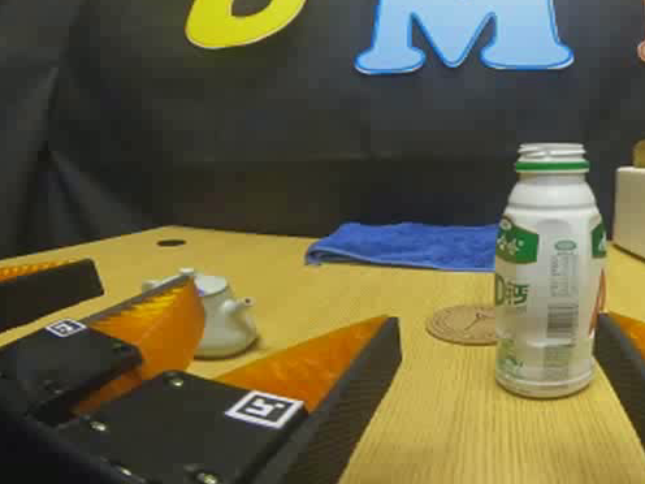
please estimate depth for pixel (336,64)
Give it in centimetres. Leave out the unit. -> 69.2
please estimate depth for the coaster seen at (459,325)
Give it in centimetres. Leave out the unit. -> 33.6
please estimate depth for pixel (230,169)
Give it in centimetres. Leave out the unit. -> 81.9
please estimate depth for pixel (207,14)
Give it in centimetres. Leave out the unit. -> 78.6
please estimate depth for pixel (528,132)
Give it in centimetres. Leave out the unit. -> 59.1
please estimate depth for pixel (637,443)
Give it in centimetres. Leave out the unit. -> 14.7
